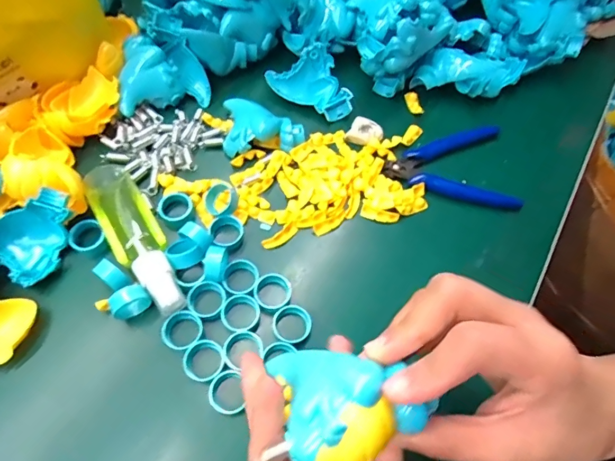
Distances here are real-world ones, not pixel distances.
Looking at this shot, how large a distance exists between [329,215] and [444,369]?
0.18m

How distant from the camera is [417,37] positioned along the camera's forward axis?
34.7 cm

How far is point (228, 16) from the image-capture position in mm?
366

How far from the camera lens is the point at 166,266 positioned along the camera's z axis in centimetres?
28.7

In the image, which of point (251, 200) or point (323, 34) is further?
point (323, 34)

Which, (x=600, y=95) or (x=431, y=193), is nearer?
(x=431, y=193)

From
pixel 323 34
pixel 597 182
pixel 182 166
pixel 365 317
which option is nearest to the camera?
pixel 365 317

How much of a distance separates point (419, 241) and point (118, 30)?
33.7 cm

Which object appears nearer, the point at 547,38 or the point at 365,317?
the point at 365,317

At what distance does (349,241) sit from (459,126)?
163 millimetres

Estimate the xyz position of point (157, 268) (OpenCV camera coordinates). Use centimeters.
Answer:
(-10.3, 2.6, 28.6)

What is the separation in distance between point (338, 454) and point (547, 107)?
1.286 feet

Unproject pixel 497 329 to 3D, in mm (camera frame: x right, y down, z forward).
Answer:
(79, 41, 174)

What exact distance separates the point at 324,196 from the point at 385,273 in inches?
3.02

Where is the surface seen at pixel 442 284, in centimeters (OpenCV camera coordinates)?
(6.0, 2.4, 18.4)

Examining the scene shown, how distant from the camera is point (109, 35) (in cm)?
38.8

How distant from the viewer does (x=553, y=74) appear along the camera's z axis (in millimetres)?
425

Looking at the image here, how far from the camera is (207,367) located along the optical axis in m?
0.28

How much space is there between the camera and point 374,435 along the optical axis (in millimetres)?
171

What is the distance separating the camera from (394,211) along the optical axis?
0.33 meters

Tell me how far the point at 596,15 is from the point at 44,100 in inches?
20.43

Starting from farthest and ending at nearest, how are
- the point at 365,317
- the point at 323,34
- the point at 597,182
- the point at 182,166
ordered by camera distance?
the point at 597,182 → the point at 323,34 → the point at 182,166 → the point at 365,317

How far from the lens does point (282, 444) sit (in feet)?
0.56
